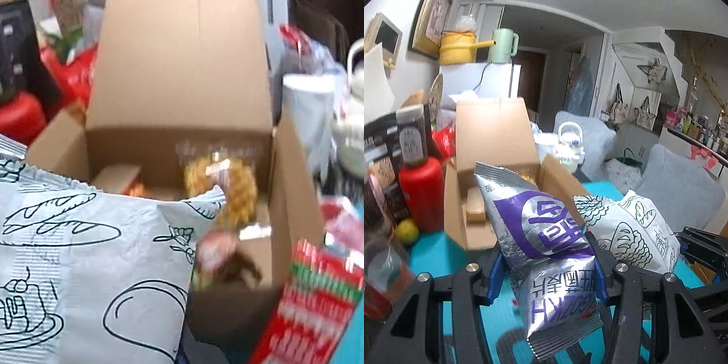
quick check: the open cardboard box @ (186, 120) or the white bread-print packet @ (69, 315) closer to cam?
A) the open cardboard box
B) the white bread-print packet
B

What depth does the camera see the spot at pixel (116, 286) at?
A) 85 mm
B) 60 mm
A

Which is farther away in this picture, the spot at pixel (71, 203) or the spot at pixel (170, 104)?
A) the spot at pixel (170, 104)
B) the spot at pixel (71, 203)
A

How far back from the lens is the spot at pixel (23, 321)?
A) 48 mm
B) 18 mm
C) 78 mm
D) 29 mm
C

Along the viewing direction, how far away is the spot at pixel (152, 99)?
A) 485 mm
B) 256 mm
A

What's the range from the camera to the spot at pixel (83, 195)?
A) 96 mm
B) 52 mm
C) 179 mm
A

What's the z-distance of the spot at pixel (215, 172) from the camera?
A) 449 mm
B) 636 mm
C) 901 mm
A

